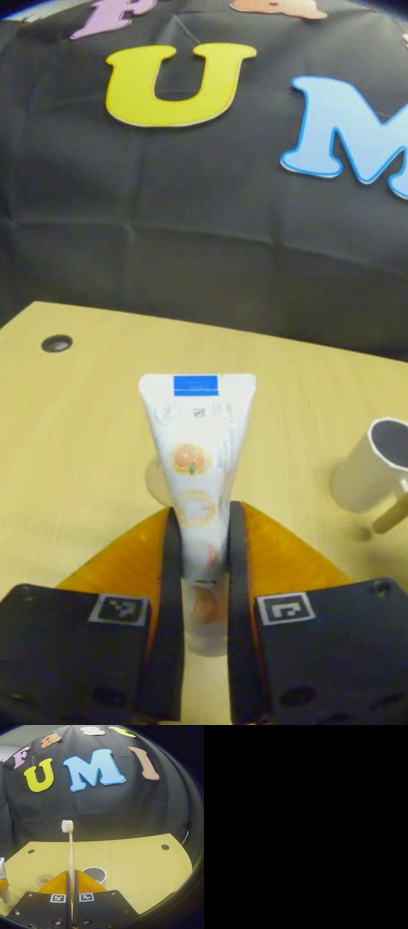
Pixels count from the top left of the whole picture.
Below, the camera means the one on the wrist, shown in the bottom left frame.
Is the cup at column 97, row 874 farther from the camera than the spot at column 56, row 833, or is it the other way around?
The spot at column 56, row 833
Measure the cup at column 97, row 874 to the coaster at column 43, row 879, straight line.
Around 22.9 cm
Where along the depth axis is the coaster at column 43, row 879, counting from the camera?
Around 26.0 cm
camera to the spot at column 76, row 787 distance pls
Around 50.6 cm
